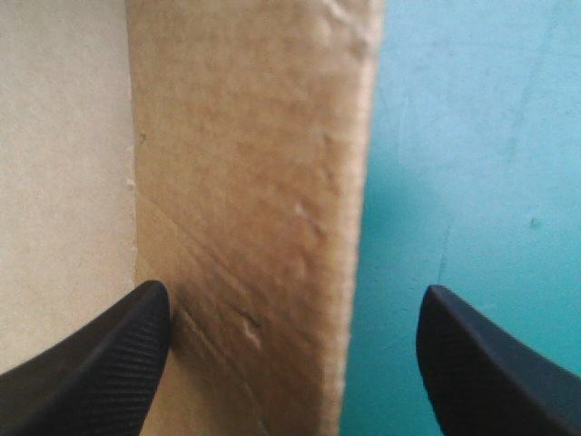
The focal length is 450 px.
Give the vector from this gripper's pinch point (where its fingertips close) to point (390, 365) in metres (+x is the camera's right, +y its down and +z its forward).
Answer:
(0.040, 0.037, 0.062)

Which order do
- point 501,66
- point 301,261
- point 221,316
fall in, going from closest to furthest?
point 301,261 < point 221,316 < point 501,66

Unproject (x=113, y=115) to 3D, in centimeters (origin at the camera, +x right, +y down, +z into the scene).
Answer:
(-6.2, -2.9, 16.0)

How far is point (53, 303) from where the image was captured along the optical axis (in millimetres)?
181

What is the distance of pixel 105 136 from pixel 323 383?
12.3 cm

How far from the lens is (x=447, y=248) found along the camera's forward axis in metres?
0.172

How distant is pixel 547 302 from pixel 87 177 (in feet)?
0.593

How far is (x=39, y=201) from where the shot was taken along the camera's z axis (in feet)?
0.554

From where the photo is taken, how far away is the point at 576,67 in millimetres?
154

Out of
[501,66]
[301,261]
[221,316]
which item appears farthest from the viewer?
[501,66]

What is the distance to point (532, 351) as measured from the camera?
0.285 ft

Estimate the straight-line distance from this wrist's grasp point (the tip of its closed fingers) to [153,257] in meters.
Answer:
0.051

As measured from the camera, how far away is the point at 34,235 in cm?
17.3

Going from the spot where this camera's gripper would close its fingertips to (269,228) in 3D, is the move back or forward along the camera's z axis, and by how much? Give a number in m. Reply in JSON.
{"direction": "back", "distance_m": 0.037}

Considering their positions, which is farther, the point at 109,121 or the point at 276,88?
the point at 109,121

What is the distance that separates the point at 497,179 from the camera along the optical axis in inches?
6.46

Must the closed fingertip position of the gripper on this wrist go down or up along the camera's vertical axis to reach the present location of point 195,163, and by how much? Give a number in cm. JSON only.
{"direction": "up", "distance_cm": 4.0}

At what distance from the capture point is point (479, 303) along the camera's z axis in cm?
17.7

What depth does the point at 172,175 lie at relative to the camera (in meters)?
0.122

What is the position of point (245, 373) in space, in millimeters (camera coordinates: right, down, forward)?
(-10, 38, 98)

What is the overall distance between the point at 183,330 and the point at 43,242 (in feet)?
0.276

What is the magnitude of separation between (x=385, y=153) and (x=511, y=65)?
2.00 inches

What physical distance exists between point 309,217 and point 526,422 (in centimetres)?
4.7

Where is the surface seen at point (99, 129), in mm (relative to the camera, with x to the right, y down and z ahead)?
(-68, -24, 162)

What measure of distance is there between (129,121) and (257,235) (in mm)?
95

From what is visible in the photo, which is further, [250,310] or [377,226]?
[377,226]

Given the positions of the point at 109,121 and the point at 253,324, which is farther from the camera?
the point at 109,121
